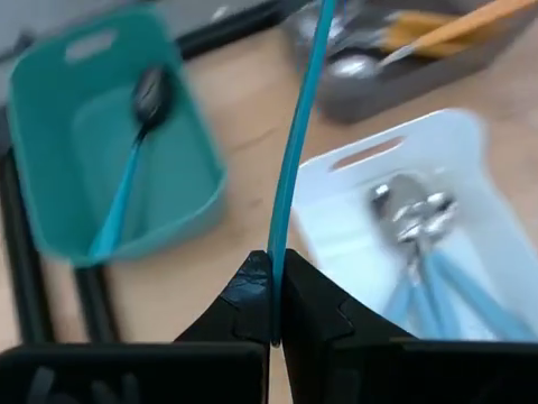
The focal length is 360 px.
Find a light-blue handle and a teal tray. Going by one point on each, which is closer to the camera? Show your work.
Light-blue handle: at (107, 239), depth ≈ 29.8 cm
Teal tray: at (74, 77), depth ≈ 34.6 cm
Depths: 29.8 < 34.6
Answer: light-blue handle
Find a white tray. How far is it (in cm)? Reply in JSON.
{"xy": [437, 153], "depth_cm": 27.7}
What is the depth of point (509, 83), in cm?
34.4
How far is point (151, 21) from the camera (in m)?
0.321
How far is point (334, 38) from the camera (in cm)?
35.5
